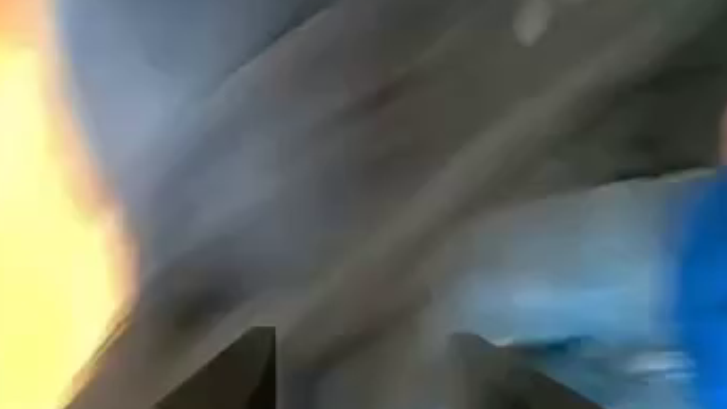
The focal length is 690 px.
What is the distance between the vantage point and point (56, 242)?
0.29 metres

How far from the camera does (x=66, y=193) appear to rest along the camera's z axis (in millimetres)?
298

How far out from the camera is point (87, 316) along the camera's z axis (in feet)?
0.96

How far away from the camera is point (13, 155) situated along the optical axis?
0.29 m

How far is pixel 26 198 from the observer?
0.937 feet
